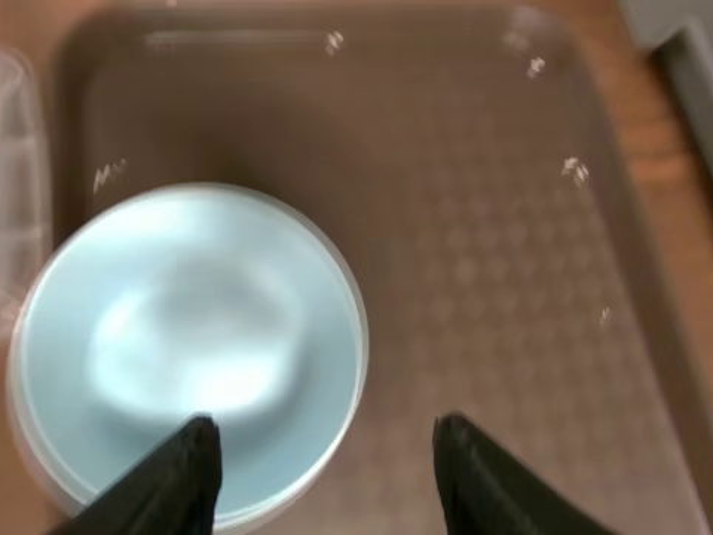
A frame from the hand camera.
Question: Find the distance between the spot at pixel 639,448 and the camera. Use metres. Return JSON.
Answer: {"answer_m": 0.250}

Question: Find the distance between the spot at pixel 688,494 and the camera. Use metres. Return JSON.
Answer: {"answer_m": 0.250}

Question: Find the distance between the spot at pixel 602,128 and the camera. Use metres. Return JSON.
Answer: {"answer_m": 0.298}

